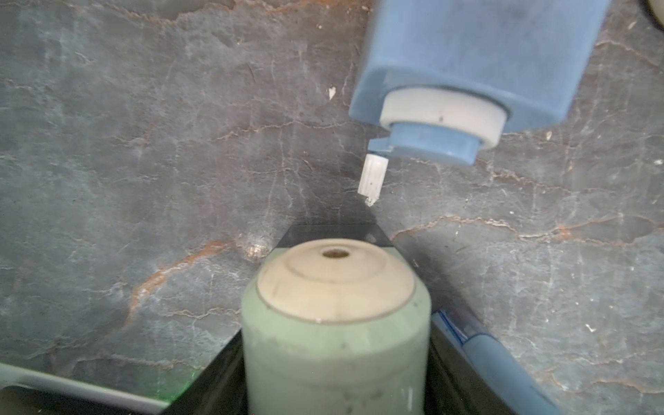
Work out how far the spot at (x=410, y=175) is from the camera's viewpoint. Answer in cm. Round it. Tell me briefly. -> About 13 centimetres from the camera.
Say the depth of the spot at (x=204, y=297). Answer in cm. Round it. Tell me briefly. -> Around 14 centimetres.
what depth is the spot at (x=241, y=136) at
Answer in cm. Round it. Tell me briefly. -> The depth is 13 centimetres.
From the spot at (x=176, y=262), how far is the spot at (x=293, y=93)? Answer in cm. Round it. Tell me briefly. -> Just about 11 centimetres.
What's the camera depth reading for the spot at (x=293, y=93)? Answer in cm. Round it. Tell me briefly. -> It's roughly 13 centimetres from the lens.
Distance between the spot at (x=204, y=297) and the spot at (x=241, y=136) please
Answer in cm. Round it. Tell me briefly. -> Somewhere around 9 centimetres.
How far does the camera sit from the spot at (x=550, y=159)? Answer in cm. Round it. Tell me briefly. -> Looks like 13 centimetres.
Quick one: depth of the spot at (x=176, y=262)? Answer in cm. Round it. Tell me briefly. -> Looks like 14 centimetres.
